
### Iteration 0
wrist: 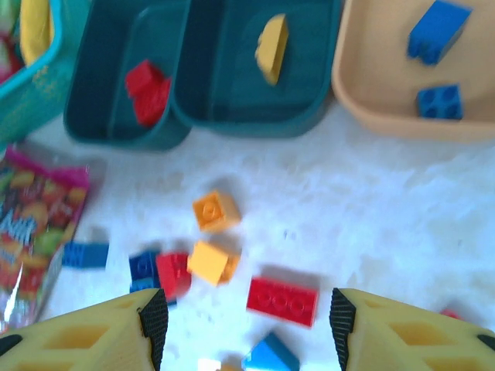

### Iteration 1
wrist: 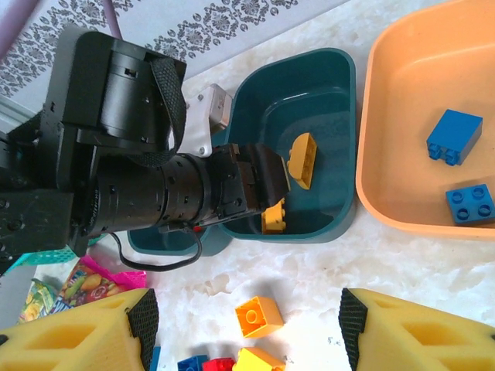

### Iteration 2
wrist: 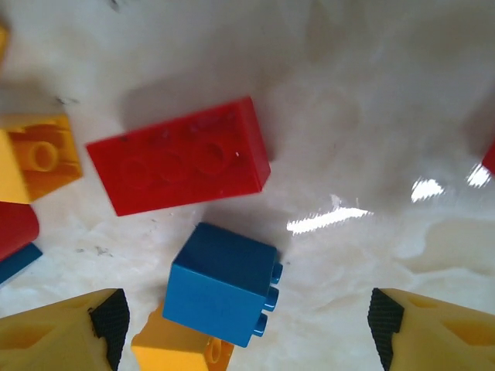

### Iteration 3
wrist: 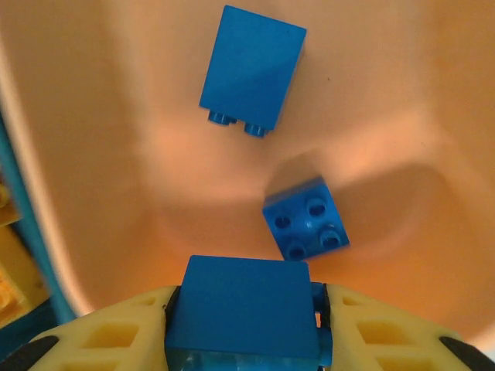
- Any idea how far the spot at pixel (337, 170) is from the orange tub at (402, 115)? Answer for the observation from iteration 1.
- Around 3.8 inches
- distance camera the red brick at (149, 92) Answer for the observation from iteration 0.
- Around 15.4 inches
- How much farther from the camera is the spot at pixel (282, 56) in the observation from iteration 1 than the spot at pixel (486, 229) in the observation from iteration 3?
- 15.8 inches
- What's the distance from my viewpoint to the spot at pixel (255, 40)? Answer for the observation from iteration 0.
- Around 14.7 inches
